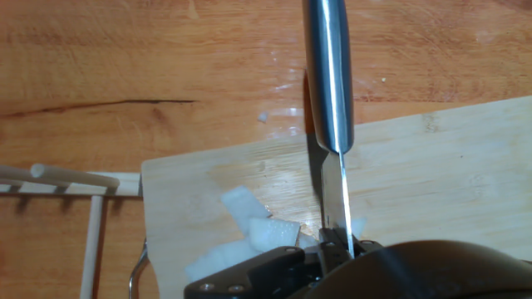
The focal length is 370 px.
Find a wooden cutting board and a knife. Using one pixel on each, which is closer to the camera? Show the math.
Wooden cutting board: at (440, 163), depth ≈ 29.1 cm
Knife: at (335, 81), depth ≈ 17.6 cm
Depths: 17.6 < 29.1
Closer to the camera: knife
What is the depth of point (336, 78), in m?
0.176
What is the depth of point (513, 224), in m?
0.278
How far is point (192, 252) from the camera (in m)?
0.297
